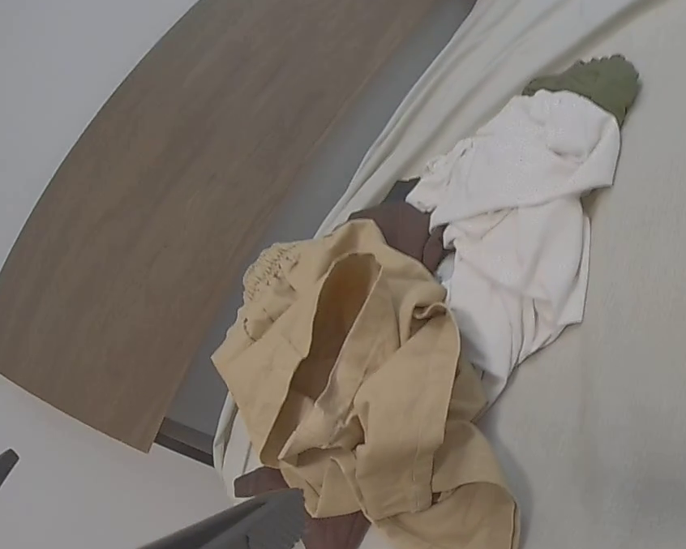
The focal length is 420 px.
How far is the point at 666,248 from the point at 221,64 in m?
0.868

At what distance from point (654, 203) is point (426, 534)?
273 mm

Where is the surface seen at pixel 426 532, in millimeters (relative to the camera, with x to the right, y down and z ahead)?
(45, 170, 249)

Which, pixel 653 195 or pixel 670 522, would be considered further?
pixel 653 195

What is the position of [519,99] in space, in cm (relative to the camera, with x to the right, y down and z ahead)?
(18.4, -19.8, 41.8)

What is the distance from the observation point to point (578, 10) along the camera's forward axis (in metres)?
0.465

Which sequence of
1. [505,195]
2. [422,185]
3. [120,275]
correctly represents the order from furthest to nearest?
[120,275], [422,185], [505,195]

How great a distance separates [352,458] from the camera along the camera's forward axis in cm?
27.7

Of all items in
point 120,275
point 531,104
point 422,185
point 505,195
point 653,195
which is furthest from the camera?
point 120,275

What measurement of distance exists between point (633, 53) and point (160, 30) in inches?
35.63

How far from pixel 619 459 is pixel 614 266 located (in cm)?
12.6

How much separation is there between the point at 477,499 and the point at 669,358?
5.67 inches

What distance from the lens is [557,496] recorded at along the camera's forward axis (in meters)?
0.192

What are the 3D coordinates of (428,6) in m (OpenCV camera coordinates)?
(0.172, -0.677, 0.954)

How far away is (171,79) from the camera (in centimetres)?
80.3

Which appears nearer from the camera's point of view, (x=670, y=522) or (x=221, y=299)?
(x=670, y=522)

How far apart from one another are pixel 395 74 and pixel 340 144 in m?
0.232

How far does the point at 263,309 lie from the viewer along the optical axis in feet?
1.311

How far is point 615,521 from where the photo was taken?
0.155 metres

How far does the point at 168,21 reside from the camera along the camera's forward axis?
0.848 meters

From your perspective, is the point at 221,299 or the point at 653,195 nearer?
the point at 653,195

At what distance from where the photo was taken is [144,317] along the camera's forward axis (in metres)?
0.795

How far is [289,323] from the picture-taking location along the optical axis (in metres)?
0.349
